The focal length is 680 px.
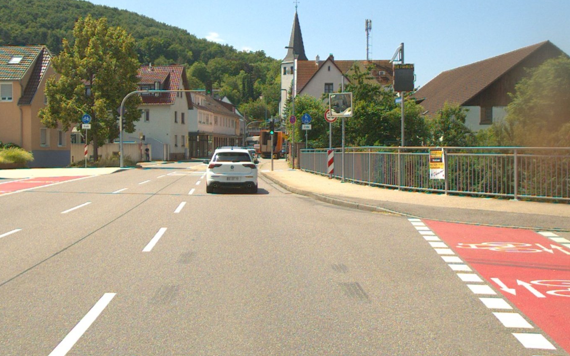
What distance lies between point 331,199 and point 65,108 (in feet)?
110

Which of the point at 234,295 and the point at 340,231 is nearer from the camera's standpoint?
the point at 234,295

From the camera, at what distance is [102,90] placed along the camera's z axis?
4951cm

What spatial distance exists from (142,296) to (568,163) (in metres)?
13.6

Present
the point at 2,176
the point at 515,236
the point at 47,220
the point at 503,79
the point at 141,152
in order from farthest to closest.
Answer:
1. the point at 141,152
2. the point at 503,79
3. the point at 2,176
4. the point at 47,220
5. the point at 515,236

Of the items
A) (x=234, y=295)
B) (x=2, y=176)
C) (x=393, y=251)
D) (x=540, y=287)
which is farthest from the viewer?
(x=2, y=176)

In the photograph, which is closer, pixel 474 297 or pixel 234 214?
pixel 474 297

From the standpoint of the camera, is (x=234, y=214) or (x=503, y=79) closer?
(x=234, y=214)

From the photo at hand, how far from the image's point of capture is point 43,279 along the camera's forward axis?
7926mm

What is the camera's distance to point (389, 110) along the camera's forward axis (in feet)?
154

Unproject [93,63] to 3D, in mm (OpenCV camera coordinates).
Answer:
(-14136, -8065, 49625)

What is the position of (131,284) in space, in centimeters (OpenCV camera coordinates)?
(-177, 117, 786)

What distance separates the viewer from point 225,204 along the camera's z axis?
18.4 meters

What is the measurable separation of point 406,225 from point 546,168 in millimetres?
6254

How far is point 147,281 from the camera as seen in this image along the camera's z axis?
26.2 feet

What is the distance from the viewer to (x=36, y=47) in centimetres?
5660

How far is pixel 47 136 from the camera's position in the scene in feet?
183

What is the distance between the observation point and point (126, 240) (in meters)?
11.5

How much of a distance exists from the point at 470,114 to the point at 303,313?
2077 inches

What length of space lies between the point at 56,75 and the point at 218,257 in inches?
2025

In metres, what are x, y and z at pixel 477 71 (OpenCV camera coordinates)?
(18.17, -9.60, 64.60)

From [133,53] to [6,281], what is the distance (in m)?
46.5

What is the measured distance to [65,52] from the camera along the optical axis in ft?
164
